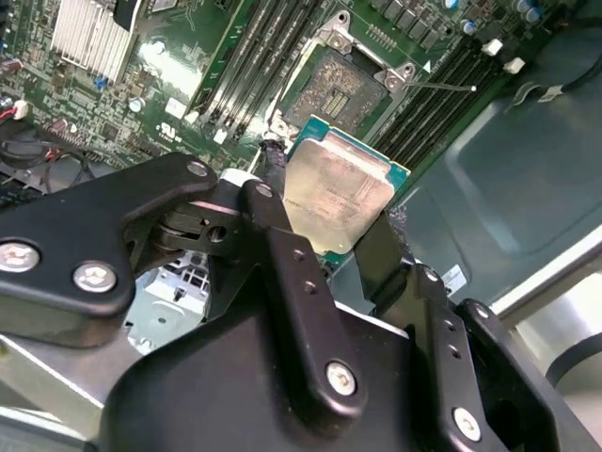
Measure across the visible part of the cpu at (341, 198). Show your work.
Actual size ~ 4.2 cm
Edges: (286, 165), (375, 218)
Size in the image = sqrt((375 - 286)**2 + (218 - 165)**2) = 104 px
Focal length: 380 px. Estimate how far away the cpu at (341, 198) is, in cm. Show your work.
Depth = focal length * actual size / size in the image = 380 * 4.2 / 104 = 15.3 cm
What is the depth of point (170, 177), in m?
0.094
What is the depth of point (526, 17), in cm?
22.6
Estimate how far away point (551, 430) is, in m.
0.079
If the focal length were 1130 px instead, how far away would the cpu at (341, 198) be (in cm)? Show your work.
Depth = focal length * actual size / size in the image = 1130 * 4.2 / 104 = 45.6 cm
